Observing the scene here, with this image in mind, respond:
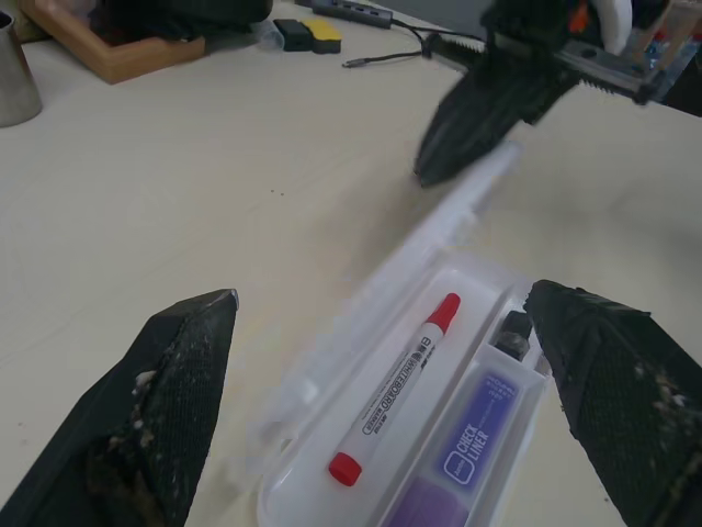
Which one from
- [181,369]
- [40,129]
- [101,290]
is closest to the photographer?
[181,369]

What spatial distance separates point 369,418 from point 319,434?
0.081 ft

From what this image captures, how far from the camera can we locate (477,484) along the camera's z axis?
0.19 meters

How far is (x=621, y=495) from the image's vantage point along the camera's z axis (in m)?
0.07

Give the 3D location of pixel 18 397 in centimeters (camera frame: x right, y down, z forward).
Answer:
(-15.9, 6.2, 20.5)

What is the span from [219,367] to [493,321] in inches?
8.33

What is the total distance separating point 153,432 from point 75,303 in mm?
224

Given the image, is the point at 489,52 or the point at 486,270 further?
the point at 486,270

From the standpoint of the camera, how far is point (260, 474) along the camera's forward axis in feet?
0.62

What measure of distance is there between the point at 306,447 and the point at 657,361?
0.17 m

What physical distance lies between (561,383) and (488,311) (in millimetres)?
190

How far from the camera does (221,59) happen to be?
19.45 inches

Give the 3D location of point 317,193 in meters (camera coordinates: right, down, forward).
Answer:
(-0.025, -0.057, 0.336)

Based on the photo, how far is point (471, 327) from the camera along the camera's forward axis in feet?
0.86

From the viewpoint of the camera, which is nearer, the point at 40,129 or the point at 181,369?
the point at 181,369

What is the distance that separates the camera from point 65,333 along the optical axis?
231mm

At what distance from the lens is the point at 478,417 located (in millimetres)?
207

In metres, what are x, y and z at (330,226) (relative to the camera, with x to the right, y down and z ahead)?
(-0.014, -0.029, 0.310)

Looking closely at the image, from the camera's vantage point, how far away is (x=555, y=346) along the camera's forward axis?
9.0 cm

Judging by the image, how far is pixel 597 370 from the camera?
76 millimetres

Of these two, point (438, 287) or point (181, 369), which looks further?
point (438, 287)

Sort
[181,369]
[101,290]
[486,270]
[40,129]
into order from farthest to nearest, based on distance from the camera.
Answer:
[40,129] → [486,270] → [101,290] → [181,369]

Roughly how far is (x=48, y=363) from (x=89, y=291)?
0.157 feet
